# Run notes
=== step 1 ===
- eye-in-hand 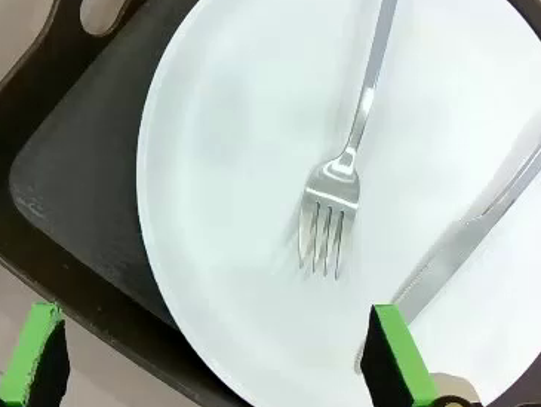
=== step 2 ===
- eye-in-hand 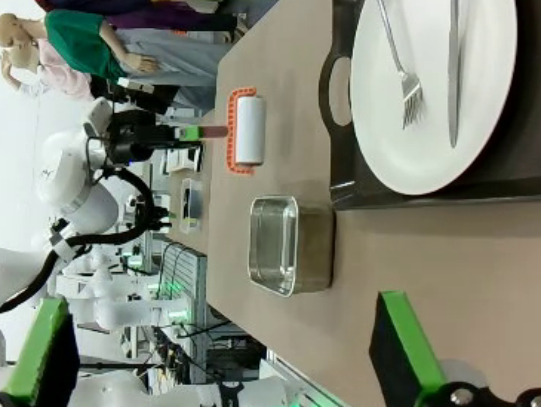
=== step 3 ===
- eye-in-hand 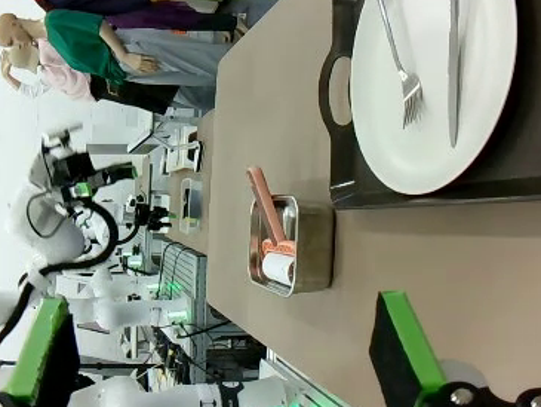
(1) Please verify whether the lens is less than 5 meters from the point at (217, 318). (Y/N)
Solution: Y
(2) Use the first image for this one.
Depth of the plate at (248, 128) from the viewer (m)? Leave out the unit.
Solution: 0.243
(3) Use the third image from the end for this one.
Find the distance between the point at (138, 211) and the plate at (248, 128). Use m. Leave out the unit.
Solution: 0.063
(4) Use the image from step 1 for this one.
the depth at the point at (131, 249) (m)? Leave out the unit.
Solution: 0.235
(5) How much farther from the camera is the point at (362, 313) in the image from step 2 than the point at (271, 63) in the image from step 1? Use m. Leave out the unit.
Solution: 0.347
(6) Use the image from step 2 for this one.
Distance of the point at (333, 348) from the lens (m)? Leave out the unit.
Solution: 0.651
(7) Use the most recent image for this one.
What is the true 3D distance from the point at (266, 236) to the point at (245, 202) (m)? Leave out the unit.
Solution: 0.230
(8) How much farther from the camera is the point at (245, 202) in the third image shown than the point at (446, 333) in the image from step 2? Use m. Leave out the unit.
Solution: 0.575
